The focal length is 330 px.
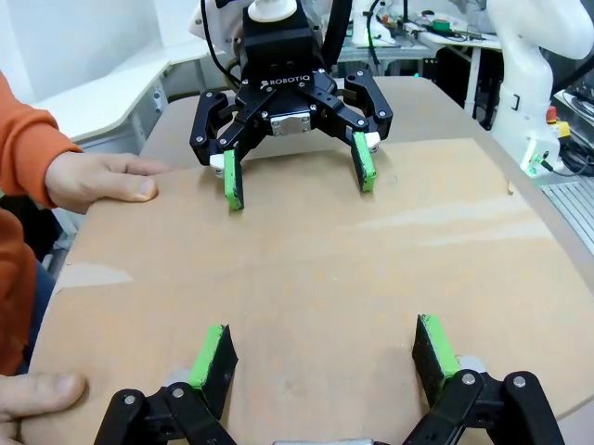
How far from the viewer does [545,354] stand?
0.426ft

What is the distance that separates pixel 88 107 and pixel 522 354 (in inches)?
43.72

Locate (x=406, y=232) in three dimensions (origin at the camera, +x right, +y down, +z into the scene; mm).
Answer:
(62, -5, 198)

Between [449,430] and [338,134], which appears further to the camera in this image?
[338,134]

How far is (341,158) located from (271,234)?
9.3 cm

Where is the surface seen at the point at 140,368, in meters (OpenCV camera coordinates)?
(-0.081, 0.064, 0.145)

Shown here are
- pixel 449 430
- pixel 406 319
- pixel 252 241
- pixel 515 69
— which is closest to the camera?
pixel 449 430

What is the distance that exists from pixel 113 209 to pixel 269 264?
146 millimetres

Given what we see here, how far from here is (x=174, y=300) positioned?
6.87 inches

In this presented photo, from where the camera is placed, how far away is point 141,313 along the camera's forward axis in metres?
0.169

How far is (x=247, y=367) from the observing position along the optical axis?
146mm

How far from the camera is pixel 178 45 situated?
1.592 m

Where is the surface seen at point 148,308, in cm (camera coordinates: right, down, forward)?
(-8.7, 3.8, 17.1)

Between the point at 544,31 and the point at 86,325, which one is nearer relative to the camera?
the point at 86,325

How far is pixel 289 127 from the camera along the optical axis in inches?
9.74

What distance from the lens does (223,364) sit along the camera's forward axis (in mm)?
128

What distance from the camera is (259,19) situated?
0.708 feet

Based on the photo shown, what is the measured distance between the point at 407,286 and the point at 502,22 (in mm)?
646

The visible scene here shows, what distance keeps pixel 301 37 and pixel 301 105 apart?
0.053 metres

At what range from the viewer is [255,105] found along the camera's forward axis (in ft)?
0.782

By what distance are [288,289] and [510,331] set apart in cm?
11.9

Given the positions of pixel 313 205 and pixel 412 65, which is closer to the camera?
pixel 313 205

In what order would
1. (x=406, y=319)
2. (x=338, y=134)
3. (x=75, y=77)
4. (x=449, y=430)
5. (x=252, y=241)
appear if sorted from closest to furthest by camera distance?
(x=449, y=430), (x=406, y=319), (x=252, y=241), (x=338, y=134), (x=75, y=77)
